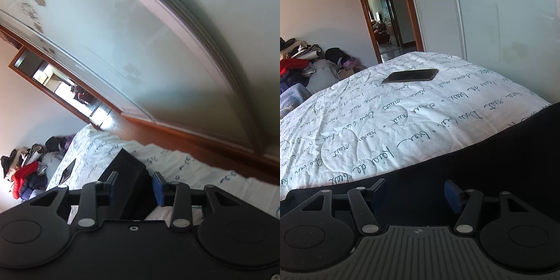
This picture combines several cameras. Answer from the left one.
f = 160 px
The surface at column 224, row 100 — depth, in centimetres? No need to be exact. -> 35 cm
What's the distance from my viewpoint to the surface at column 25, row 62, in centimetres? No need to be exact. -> 220 cm
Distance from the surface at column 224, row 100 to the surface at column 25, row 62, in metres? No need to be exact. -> 3.31 m
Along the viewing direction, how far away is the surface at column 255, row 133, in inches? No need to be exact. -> 14 in
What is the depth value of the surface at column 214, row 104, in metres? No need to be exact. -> 0.41 m
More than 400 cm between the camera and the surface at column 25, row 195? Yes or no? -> no
